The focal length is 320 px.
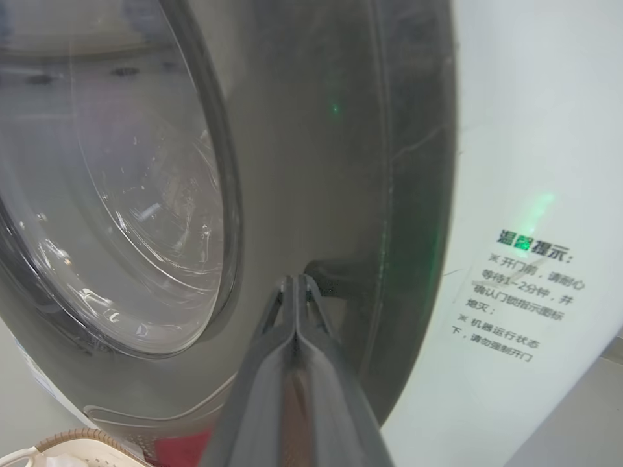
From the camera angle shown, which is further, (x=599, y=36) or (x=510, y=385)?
(x=510, y=385)

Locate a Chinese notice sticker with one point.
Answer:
[525,292]

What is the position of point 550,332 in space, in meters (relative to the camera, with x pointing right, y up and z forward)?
(0.094, -0.039, 0.128)

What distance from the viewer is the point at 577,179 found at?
0.373ft

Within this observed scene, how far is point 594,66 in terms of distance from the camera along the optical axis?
0.335ft

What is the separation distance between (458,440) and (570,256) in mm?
115

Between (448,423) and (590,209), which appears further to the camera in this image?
(448,423)

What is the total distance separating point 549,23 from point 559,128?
33 mm

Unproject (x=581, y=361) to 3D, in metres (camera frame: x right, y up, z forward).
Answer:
(0.103, -0.049, 0.123)

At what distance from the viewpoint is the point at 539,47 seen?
11.3 centimetres

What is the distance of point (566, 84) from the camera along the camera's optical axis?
0.109 m

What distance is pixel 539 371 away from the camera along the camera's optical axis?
135mm

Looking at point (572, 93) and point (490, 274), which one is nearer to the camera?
point (572, 93)

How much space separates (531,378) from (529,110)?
0.356 feet

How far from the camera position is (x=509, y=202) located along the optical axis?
0.135m

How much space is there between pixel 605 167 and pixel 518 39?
5.1 cm

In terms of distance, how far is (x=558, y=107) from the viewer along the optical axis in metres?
0.114

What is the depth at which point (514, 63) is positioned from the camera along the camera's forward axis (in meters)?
0.120
